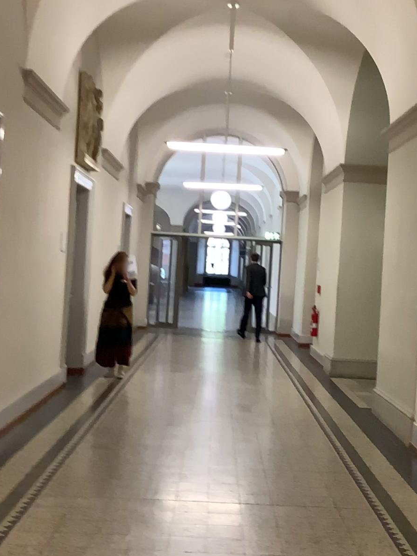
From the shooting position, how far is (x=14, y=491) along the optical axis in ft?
15.2

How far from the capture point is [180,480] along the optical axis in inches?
196

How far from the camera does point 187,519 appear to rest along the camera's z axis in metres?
4.27

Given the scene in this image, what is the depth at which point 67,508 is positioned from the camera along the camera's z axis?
172 inches

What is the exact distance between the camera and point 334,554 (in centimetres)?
384

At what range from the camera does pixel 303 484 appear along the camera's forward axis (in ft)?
16.4

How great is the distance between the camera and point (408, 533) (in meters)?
4.16
